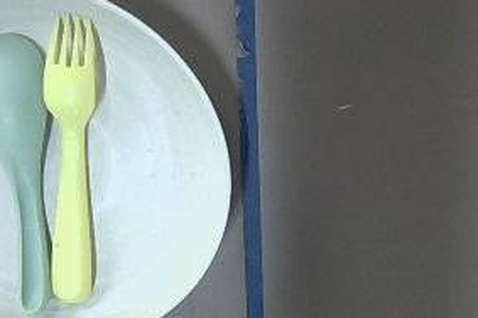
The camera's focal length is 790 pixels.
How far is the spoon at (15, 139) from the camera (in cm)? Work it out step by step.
Real size ≈ 14.9 cm
Opposite edges: (6, 34), (31, 312)
Apparent size = √((31 − 6)² + (312 − 34)²) = 279 px
Depth = focal length × real size / apparent size = 790 × 14.9 / 279 = 42.2 cm
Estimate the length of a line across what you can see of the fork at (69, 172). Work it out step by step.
Real size ≈ 15.5 cm
Opposite edges: (69, 16), (69, 301)
Apparent size = 301 − 16 = 285 px
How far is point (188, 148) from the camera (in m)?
0.415
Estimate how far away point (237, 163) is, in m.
0.427
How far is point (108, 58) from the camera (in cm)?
40.2
